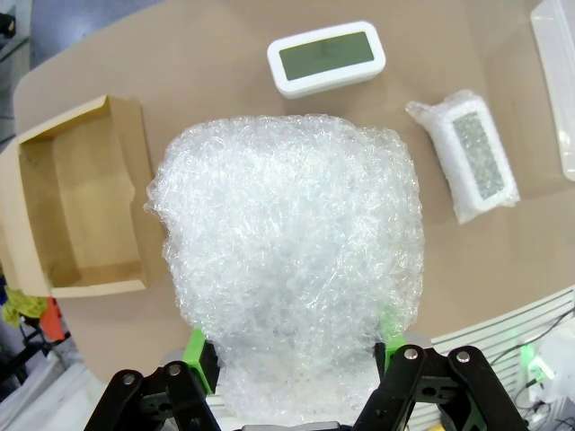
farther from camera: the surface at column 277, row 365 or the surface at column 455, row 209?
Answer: surface at column 455, row 209
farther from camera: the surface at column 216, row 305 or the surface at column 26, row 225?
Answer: surface at column 26, row 225
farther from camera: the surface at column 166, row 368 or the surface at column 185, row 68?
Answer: surface at column 185, row 68
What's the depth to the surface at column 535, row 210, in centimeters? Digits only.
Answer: 41
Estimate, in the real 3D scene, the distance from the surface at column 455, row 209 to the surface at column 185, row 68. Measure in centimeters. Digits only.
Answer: 42
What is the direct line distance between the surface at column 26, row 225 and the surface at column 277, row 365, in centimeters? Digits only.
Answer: 46
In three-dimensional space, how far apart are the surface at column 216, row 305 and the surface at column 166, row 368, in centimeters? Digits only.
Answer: 3
